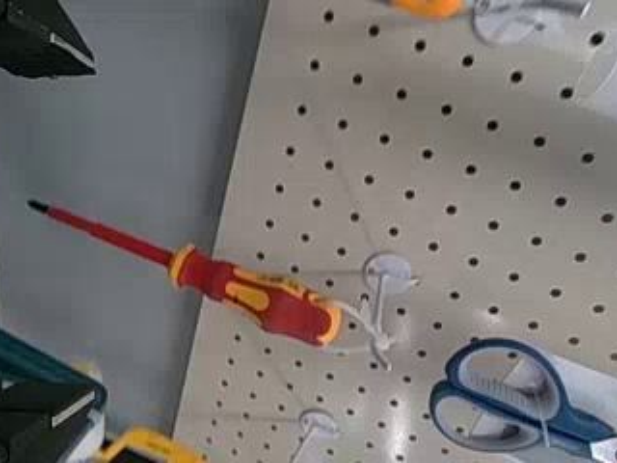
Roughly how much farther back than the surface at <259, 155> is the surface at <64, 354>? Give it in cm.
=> ~18.4 centimeters
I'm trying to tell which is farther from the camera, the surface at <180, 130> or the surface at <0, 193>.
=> The surface at <0, 193>
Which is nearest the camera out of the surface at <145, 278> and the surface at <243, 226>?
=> The surface at <243, 226>
